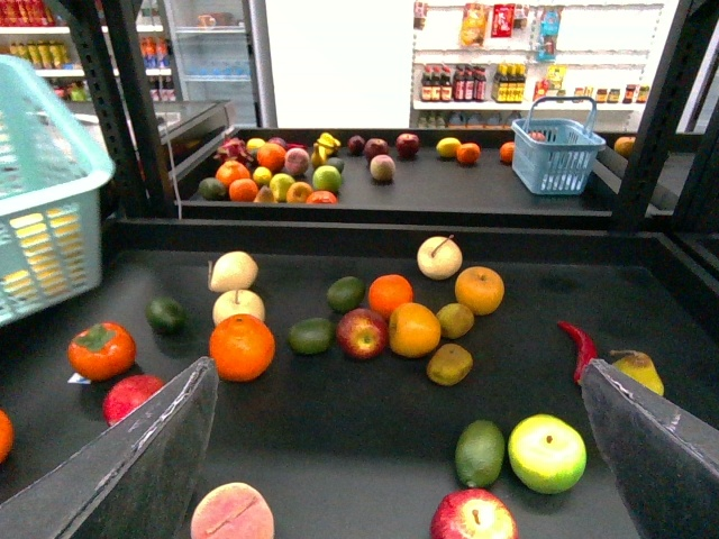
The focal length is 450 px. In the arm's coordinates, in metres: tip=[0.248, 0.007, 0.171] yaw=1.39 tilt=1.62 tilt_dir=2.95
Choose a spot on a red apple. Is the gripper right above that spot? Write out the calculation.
Red apple: pixel (473, 518)
Where the gripper would land: below the picture
Error right in the picture: about 0.092 m
Error up in the picture: about 0.194 m
Picture right, in the arm's axes = (cos(yaw), sin(yaw)) = (cos(1.39), sin(1.39)) = (0.180, 0.984)
Picture up, in the arm's axes = (-sin(yaw), cos(yaw)) = (-0.984, 0.180)
Move = error right * picture right + error up * picture up = 0.092 * (0.180, 0.984) + 0.194 * (-0.984, 0.180) = (-0.174, 0.125) m
Goal = tip + move = (0.248, 0.007) + (-0.174, 0.125) = (0.074, 0.132) m
Length of the move = sqrt((-0.174)^2 + 0.125^2) = 0.214 m
Lined up (within 0.02 m)? 0.214 >= 0.02, so no
